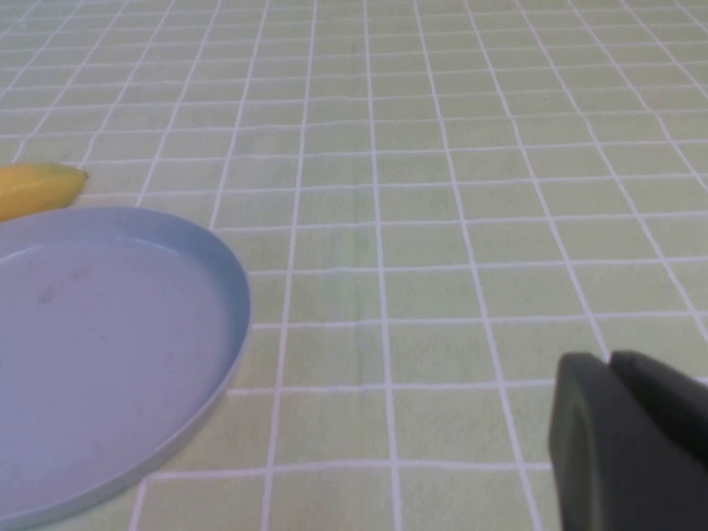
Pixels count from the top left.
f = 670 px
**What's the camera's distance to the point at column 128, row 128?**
approx. 19 in

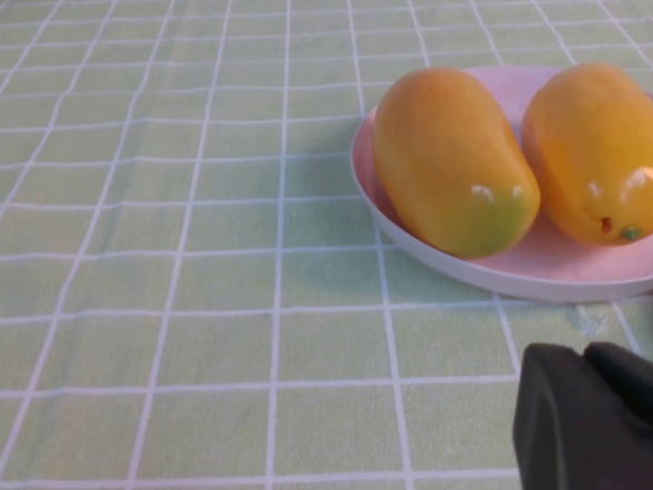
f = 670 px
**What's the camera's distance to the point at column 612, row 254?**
approx. 12 in

